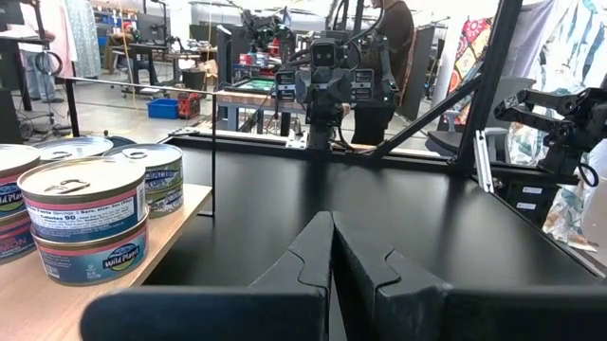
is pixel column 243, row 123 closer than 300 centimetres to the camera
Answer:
Yes.
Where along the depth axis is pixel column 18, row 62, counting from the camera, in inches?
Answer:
131.8
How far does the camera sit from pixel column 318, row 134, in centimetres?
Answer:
75.5
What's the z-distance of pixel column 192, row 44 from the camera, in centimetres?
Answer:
434.9
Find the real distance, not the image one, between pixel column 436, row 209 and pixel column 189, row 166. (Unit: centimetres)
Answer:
48.4
